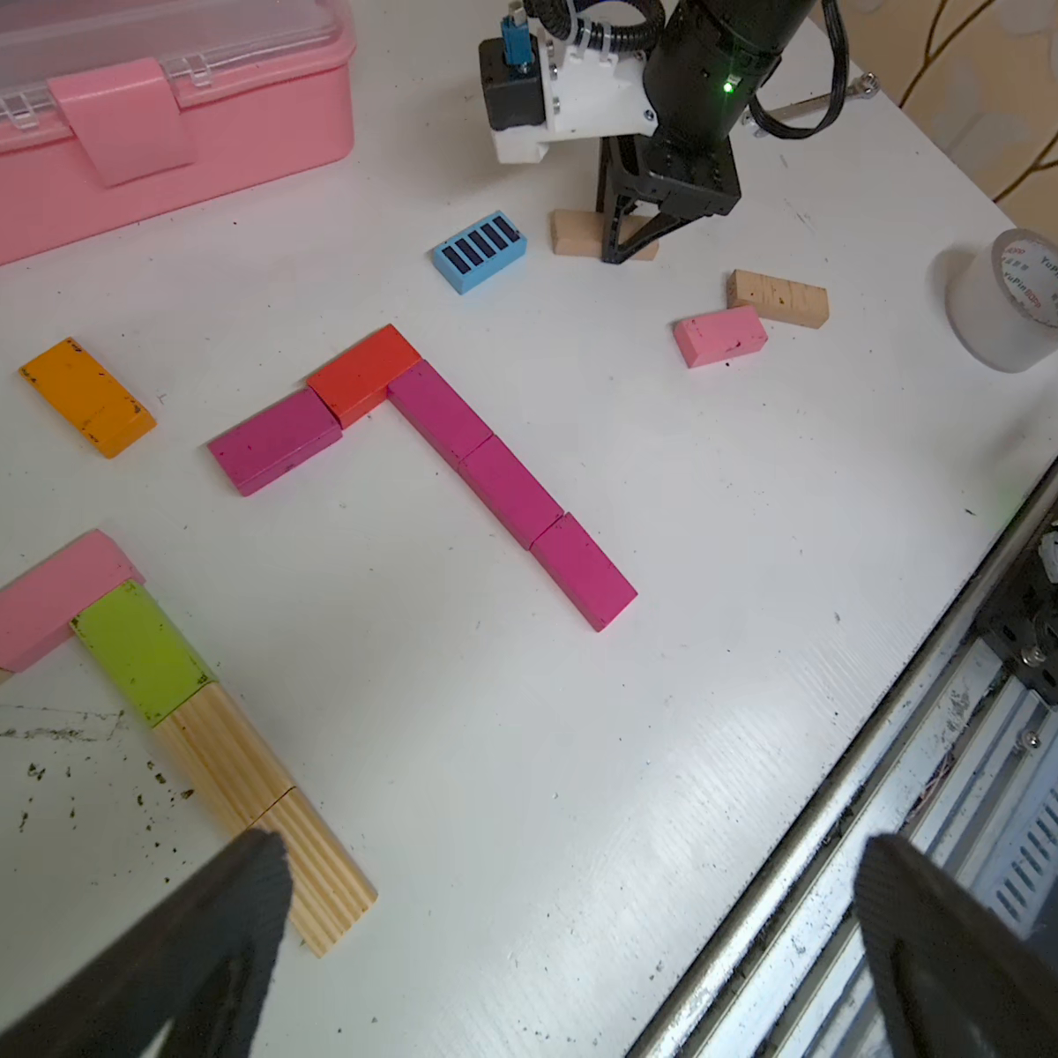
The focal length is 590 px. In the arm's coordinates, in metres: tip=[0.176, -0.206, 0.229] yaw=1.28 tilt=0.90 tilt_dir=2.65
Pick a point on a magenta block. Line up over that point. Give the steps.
Magenta block: pixel (270, 446)
Spot straight below the gripper: (474, 818)
Error right in the image ≈ -0.118 m
Error up in the image ≈ 0.168 m
Image right, in the arm's axes = (cos(yaw), sin(yaw)) = (cos(1.28), sin(1.28)) = (0.287, 0.958)
Image up, in the arm's axes = (-sin(yaw), cos(yaw)) = (-0.958, 0.287)
Move = error right * image right + error up * image up = -0.118 * (0.287, 0.958) + 0.168 * (-0.958, 0.287) = (-0.195, -0.065) m
New position = tip + move = (0.176, -0.206) + (-0.195, -0.065) = (-0.019, -0.271) m
Distance to move = sqrt((-0.195)^2 + (-0.065)^2) = 0.206 m
Lined up already (within 0.02 m)? 0.206 >= 0.02, so no
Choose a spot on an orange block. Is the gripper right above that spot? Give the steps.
Orange block: pixel (81, 391)
Spot straight below the gripper: (474, 818)
Error right in the image ≈ -0.208 m
Error up in the image ≈ 0.186 m
Image right, in the arm's axes = (cos(yaw), sin(yaw)) = (cos(1.28), sin(1.28)) = (0.287, 0.958)
Image up, in the arm's axes = (-sin(yaw), cos(yaw)) = (-0.958, 0.287)
Move = error right * image right + error up * image up = -0.208 * (0.287, 0.958) + 0.186 * (-0.958, 0.287) = (-0.238, -0.146) m
New position = tip + move = (0.176, -0.206) + (-0.238, -0.146) = (-0.062, -0.352) m
Distance to move = sqrt((-0.238)^2 + (-0.146)^2) = 0.279 m
Lined up (within 0.02 m)? 0.279 >= 0.02, so no
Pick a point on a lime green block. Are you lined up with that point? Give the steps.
Lime green block: pixel (129, 633)
Spot straight below the gripper: (474, 818)
Error right in the image ≈ -0.161 m
Error up in the image ≈ 0.074 m
Image right, in the arm's axes = (cos(yaw), sin(yaw)) = (cos(1.28), sin(1.28)) = (0.287, 0.958)
Image up, in the arm's axes = (-sin(yaw), cos(yaw)) = (-0.958, 0.287)
Move = error right * image right + error up * image up = -0.161 * (0.287, 0.958) + 0.074 * (-0.958, 0.287) = (-0.117, -0.133) m
New position = tip + move = (0.176, -0.206) + (-0.117, -0.133) = (0.059, -0.339) m
Distance to move = sqrt((-0.117)^2 + (-0.133)^2) = 0.177 m
Lined up (within 0.02 m)? 0.177 >= 0.02, so no
